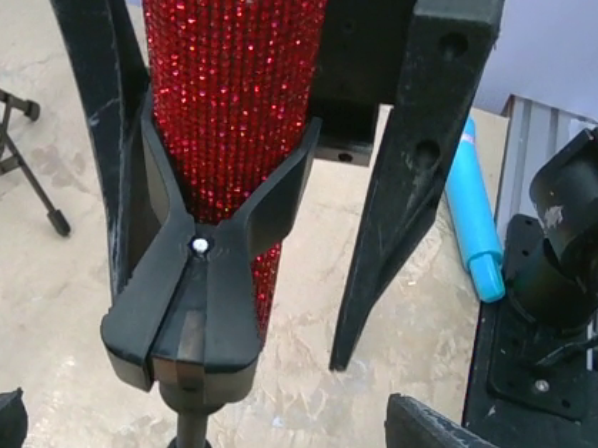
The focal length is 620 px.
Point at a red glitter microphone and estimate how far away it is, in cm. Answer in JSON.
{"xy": [234, 10], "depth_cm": 12.2}
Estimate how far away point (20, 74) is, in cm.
62.5
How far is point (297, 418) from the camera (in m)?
0.43
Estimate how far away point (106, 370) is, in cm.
43.3
